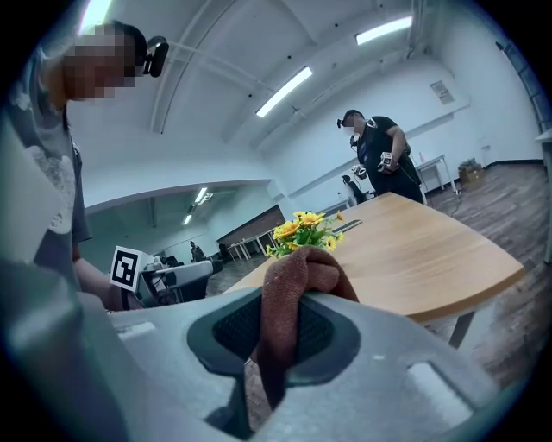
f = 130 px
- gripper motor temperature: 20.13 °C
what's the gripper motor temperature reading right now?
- 20.13 °C
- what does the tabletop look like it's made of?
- it looks like light-coloured wood or a wood-look laminate.
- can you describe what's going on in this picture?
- it's a wide-angle view of a big room with white walls, strip lights and a wooden table with yellow flowers. a gripper in front is holding a reddish-brown cloth. one person stands close by on the left and another stands beyond the table, both wearing gear on their heads.
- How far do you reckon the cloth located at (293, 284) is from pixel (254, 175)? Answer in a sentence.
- The real-world distance between the cloth located at (293, 284) and pixel (254, 175) is approximately 343 cm.
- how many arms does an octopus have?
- an octopus has eight arms.
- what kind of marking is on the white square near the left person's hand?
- a black and white fiducial-style pattern
